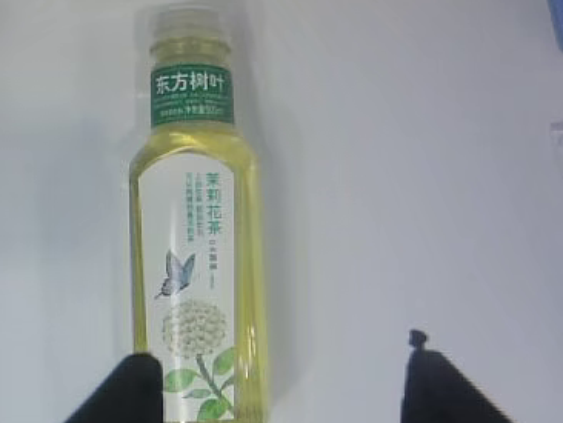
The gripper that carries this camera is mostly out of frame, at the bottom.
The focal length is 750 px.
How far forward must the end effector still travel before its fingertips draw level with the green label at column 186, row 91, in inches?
Around 10.0 inches to go.
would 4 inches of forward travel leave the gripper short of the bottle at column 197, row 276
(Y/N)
Y
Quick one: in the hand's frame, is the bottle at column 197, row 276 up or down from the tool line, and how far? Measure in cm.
The gripper should go 7.7 centimeters down.
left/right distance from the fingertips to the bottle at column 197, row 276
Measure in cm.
Approximately 3.6 centimeters to the left.
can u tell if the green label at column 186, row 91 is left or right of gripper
The green label at column 186, row 91? left.
